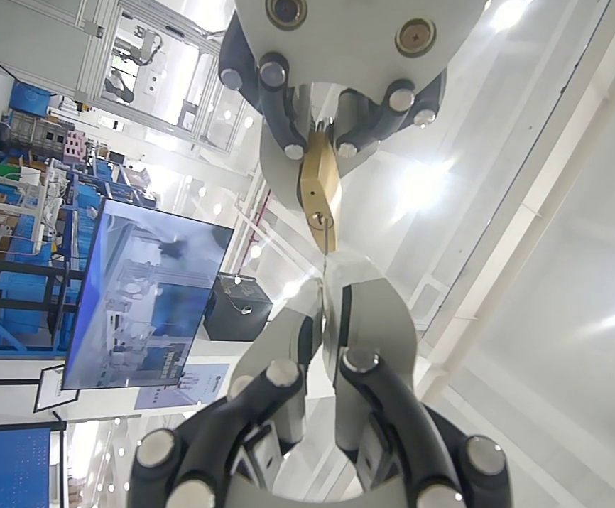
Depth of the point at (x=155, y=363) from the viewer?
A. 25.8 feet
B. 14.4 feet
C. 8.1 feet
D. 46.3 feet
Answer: C
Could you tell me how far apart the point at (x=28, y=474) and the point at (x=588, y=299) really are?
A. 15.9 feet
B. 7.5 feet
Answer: A
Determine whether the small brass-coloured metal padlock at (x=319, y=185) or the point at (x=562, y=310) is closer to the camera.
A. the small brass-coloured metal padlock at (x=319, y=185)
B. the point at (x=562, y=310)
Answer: A
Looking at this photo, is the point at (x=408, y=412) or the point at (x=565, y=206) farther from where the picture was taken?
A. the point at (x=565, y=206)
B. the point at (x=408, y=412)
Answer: A
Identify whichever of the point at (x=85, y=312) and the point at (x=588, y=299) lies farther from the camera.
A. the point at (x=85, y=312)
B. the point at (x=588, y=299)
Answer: B
